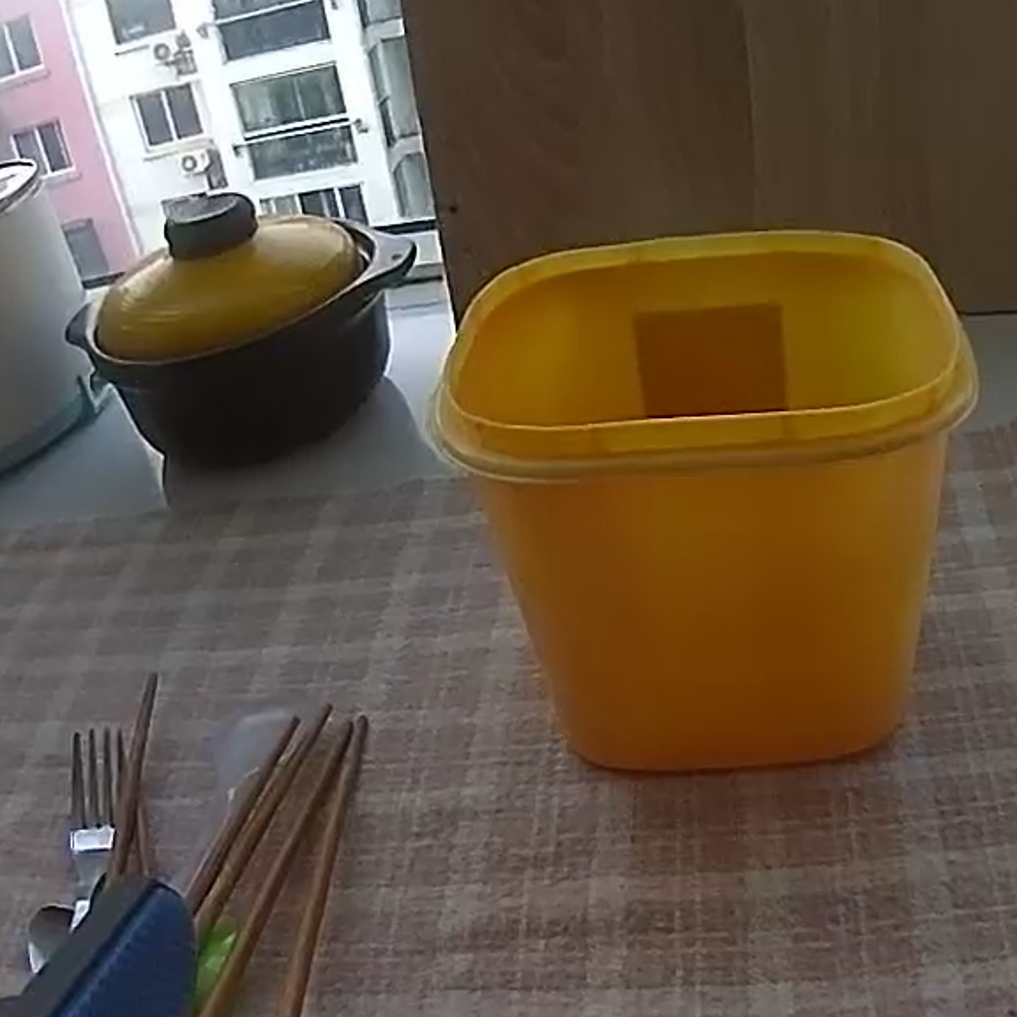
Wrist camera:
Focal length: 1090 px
<question>If this photo were printed across a two-page spread, which page would the yellow container at pixel (700, 438) be on, left or right?</question>
<answer>Right.</answer>
<question>Suppose a half-photo thumbnail must exclude the yellow lid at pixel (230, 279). Which half, right or left, should it show?</question>
<answer>Right.</answer>
